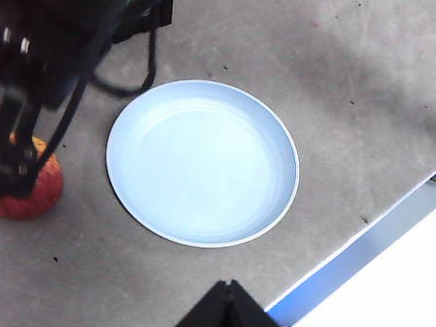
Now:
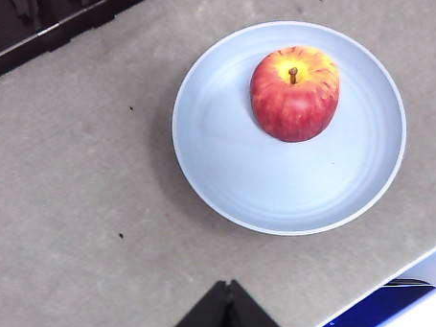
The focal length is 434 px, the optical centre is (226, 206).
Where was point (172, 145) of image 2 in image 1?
[105, 176]
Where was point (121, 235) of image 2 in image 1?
[55, 258]
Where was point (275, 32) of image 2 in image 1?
[191, 88]
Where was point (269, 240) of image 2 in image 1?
[196, 255]
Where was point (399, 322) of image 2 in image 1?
[306, 320]
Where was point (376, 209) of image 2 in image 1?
[281, 228]
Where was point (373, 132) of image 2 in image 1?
[274, 168]
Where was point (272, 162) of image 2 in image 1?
[195, 191]
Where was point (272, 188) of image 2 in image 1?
[196, 212]
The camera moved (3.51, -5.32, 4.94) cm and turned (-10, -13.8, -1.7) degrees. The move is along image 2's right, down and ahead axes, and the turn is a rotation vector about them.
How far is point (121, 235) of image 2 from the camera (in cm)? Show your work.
Match in image 1: (55, 258)
Lens distortion: small
With the camera's turn undone = (55, 258) rotated by (10, 13.8, 1.7) degrees = (168, 178)
Shift in y = 178 - 235 = -57 px
Pixels from centre = 178 - 206 = -28 px
Depth = (focal length · move down - pixels from centre · move ahead) / shift = (434 · (-5.32) - (-28) · 4.94) / (-57) = (-2308.88 - (-138.32)) / (-57) = -2170.56 / (-57) = 38.1 cm
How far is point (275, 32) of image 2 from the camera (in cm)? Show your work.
Match in image 1: (191, 88)
Lens distortion: small
With the camera's turn undone = (191, 88) rotated by (10, 13.8, 1.7) degrees = (303, 0)
Shift in y = 0 - 32 = -32 px
Pixels from centre = 0 - 206 = -206 px
Depth = (focal length · move down - pixels from centre · move ahead) / shift = (434 · (-5.32) - (-206) · 4.94) / (-32) = (-2308.88 - (-1017.64)) / (-32) = -1291.24 / (-32) = 40.4 cm
